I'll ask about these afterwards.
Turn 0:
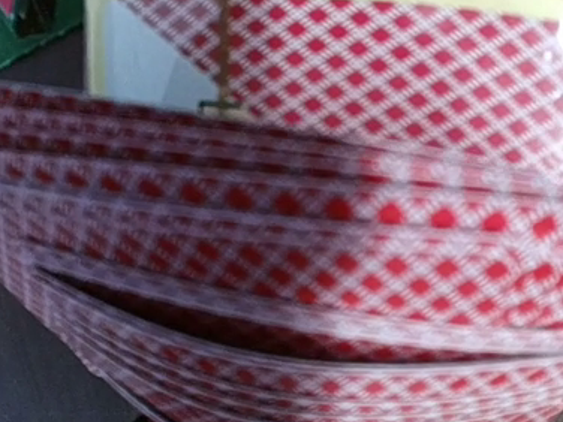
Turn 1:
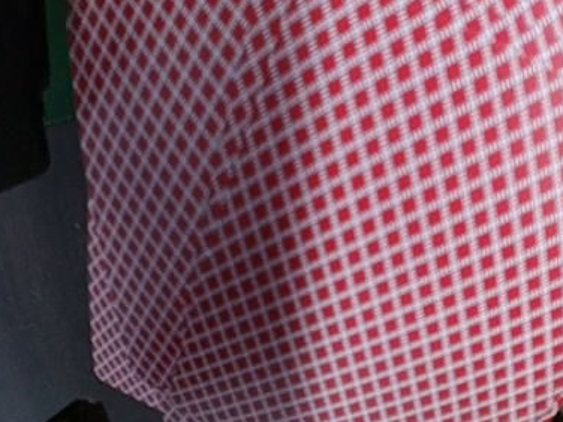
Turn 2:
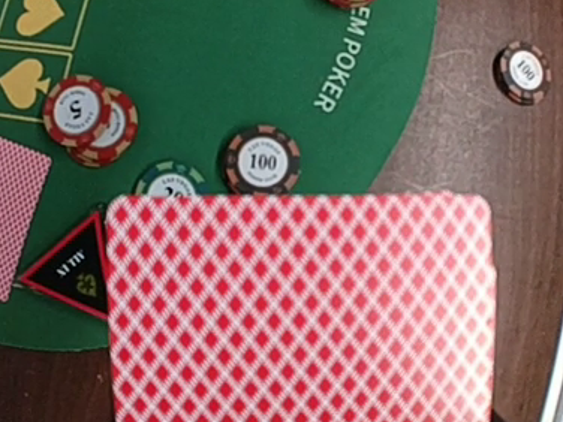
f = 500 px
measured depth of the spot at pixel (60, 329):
26.3 cm.
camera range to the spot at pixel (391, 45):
28.6 cm.
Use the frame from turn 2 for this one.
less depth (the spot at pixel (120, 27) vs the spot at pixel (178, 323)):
The spot at pixel (178, 323).
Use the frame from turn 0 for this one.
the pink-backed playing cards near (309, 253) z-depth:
5.4 cm.
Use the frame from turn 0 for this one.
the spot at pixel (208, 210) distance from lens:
5.7 cm.
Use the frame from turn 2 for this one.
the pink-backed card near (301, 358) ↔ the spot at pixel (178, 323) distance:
2.0 cm.
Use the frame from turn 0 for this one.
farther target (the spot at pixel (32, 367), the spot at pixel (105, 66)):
The spot at pixel (32, 367).
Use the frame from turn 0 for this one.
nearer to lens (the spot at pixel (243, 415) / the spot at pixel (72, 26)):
The spot at pixel (243, 415).
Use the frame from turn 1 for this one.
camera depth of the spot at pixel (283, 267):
8.6 cm.
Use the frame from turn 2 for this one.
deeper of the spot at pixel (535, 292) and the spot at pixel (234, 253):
The spot at pixel (535, 292).
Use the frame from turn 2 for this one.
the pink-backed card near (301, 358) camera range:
7.6 cm.
